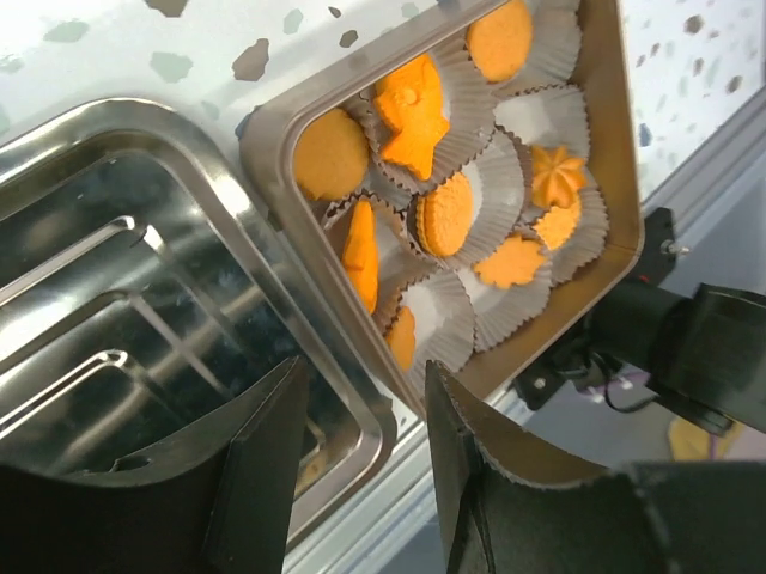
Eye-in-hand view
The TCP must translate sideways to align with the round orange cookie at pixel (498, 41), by 6.6cm to the right.
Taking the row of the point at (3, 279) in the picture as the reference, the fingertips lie below it.
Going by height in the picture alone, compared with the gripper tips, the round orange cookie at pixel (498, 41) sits higher.
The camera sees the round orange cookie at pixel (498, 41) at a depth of 24.2cm.
